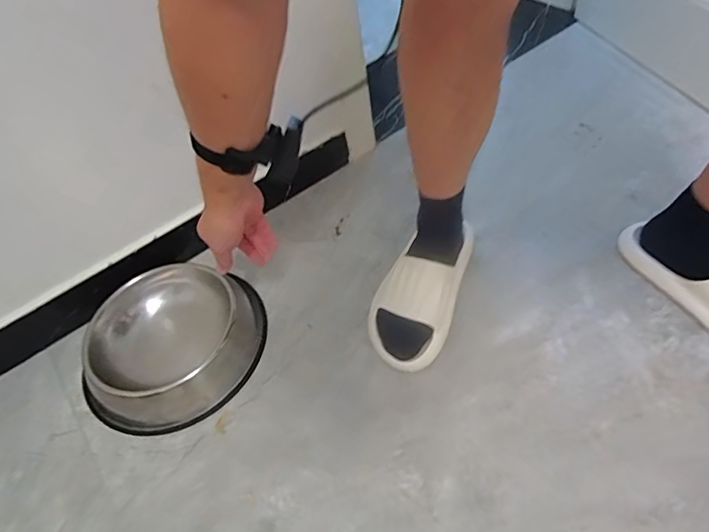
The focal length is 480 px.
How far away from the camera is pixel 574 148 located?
0.948 m

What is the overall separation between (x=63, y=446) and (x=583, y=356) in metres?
0.753

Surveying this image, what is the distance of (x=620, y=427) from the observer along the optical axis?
61.2cm

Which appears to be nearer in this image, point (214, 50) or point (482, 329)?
point (214, 50)

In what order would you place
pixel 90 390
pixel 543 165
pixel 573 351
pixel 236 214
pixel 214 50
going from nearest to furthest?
pixel 214 50
pixel 236 214
pixel 573 351
pixel 90 390
pixel 543 165

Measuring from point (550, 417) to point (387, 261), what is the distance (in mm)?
350

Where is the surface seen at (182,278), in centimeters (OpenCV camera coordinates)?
(-27.6, 1.8, 79.8)

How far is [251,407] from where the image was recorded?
706mm

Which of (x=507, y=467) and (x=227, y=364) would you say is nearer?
(x=507, y=467)

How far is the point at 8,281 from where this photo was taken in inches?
28.19

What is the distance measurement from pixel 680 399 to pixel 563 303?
196 millimetres

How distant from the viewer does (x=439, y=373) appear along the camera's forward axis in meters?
0.691

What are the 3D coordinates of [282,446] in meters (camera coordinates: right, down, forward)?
(-0.094, 0.239, 0.667)

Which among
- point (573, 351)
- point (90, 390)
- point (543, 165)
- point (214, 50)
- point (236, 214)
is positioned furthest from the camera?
point (543, 165)

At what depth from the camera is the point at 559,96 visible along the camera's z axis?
1.053 m

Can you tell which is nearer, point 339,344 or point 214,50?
point 214,50

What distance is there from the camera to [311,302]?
2.627 feet

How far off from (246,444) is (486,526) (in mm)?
323

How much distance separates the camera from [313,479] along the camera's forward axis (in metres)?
0.638

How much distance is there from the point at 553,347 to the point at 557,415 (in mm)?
99

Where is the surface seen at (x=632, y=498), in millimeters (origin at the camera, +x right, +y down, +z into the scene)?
(332, 275, 564)

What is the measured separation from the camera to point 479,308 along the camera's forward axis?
747mm

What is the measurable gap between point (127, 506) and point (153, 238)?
0.388 m
